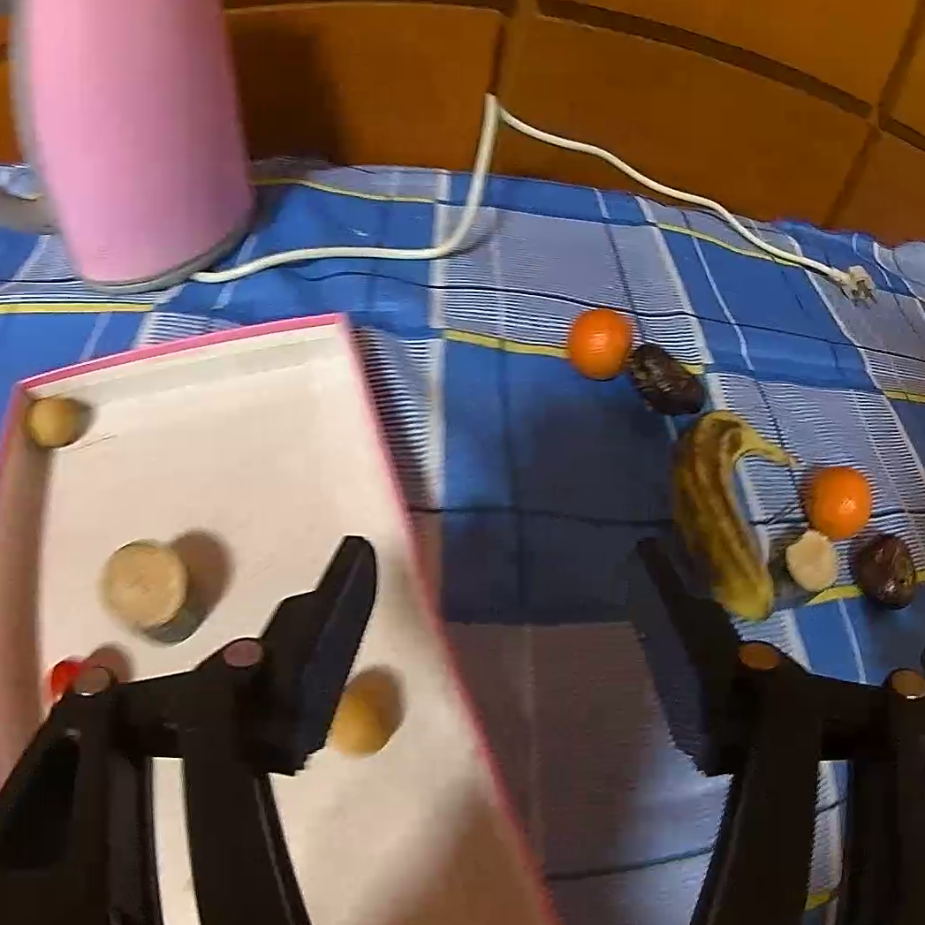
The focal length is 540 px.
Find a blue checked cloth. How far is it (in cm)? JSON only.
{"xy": [534, 472], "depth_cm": 25.7}
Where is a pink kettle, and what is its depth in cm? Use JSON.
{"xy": [122, 64], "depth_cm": 19.0}
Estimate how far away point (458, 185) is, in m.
0.422
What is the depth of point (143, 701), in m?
0.061
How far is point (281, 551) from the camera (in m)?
0.207
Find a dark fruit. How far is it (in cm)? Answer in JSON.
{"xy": [662, 380], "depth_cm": 28.0}
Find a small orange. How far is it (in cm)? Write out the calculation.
Position in the image: (598, 344)
Edge pixels: (599, 308), (599, 379)
Size in the image = 379 - 308 = 71 px
Physical size: about 3.9 cm
Distance = focal length * physical size / size in the image = 540 * 3.9 / 71 = 29.7 cm
